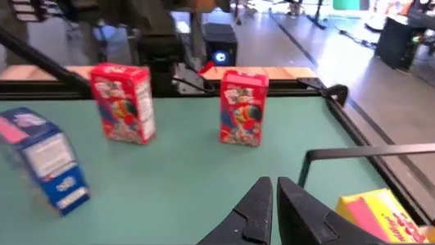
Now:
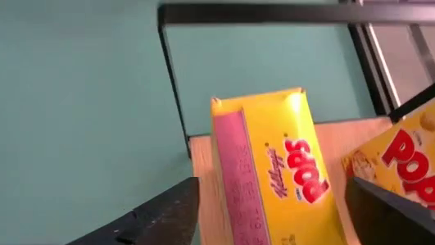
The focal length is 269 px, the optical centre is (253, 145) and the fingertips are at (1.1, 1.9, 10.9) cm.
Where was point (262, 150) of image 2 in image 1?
[381, 217]
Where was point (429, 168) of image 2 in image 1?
out of view
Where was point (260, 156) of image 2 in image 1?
[381, 221]
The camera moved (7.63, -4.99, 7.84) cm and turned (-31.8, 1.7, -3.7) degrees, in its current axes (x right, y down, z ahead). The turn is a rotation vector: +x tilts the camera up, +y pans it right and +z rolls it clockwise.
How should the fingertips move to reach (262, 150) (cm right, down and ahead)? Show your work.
Match in image 1: (381, 217)
Lens distortion: small
With the camera's turn undone = (381, 217) rotated by (31.8, -1.7, 3.7) degrees = (371, 72)
Parallax in x = 371 - 262 = 109 px
Pixels from centre = 371 - 253 = 118 px
Depth = (focal length * move right - pixels from centre * move ahead) / parallax = (269 * 7.63 - 118 * 7.84) / 109 = (2052.47 - 925.12) / 109 = 1127.35 / 109 = 10.3 cm
Right of the camera = (x - centre x) * depth / focal length = (262 - 253) * 10.3 / 269 = 0.3 cm
Down from the camera = (y - centre y) * depth / focal length = (150 - 145) * 10.3 / 269 = 0.2 cm
From the fingertips = (right, down, depth) - fingertips = (0.3, 0.2, 10.3) - (1.1, 1.9, 10.9) = (-0.8, -1.7, -0.6) cm
Between the fingers? maybe
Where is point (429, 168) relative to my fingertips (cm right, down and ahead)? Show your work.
Match in image 1: out of view, so can't triangulate
Estimated depth ~ 15.1 cm
Right of the camera = (x - centre x) * depth / focal length = (429 - 253) * 15.1 / 269 = 9.9 cm
Down from the camera = (y - centre y) * depth / focal length = (168 - 145) * 15.1 / 269 = 1.3 cm
From the fingertips = (right, down, depth) - fingertips = (9.9, 1.3, 15.1) - (1.1, 1.9, 10.9) = (8.8, -0.6, 4.2) cm
Between the fingers? no
